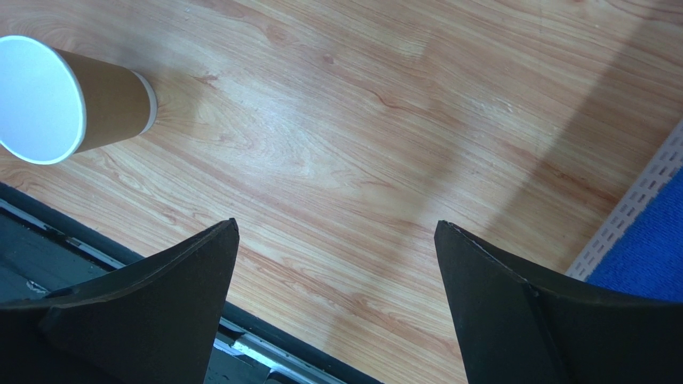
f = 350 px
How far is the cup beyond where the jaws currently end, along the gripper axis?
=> 11.3 cm
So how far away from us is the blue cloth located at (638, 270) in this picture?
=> 16.2 cm
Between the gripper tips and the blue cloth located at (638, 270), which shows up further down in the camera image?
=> the blue cloth located at (638, 270)
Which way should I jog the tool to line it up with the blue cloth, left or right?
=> right
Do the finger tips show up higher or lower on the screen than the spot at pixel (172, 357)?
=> higher
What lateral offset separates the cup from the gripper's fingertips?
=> 17.8 cm to the left
